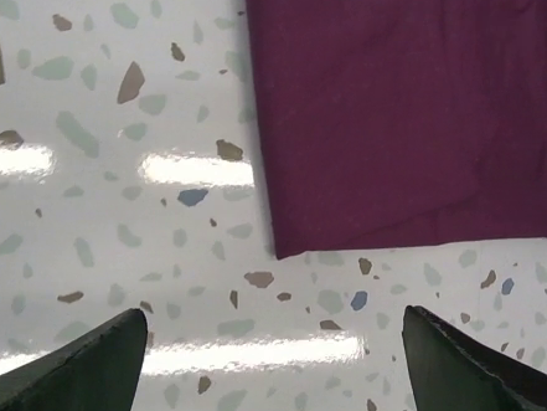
Query: What's the depth to the spot at pixel x=371, y=96? Use mm. Number only.
Result: 332
Query: Checking: how far is the spot at pixel x=365, y=395 from my camera right now? Use mm. Number only.
Result: 356
Query: distance the spot at pixel x=437, y=260 and the spot at pixel x=365, y=395
Use mm. Number only.
Result: 120
Query: Say the depth of the spot at pixel x=444, y=132. Use mm. Number only.
Result: 347
Query: Please estimate how far the spot at pixel x=371, y=96 lies from the spot at pixel x=444, y=132. Use mm. Number only.
Result: 63
Query: How far does the spot at pixel x=252, y=203 lie from the point of view of this shot? Use mm. Number only.
Result: 331
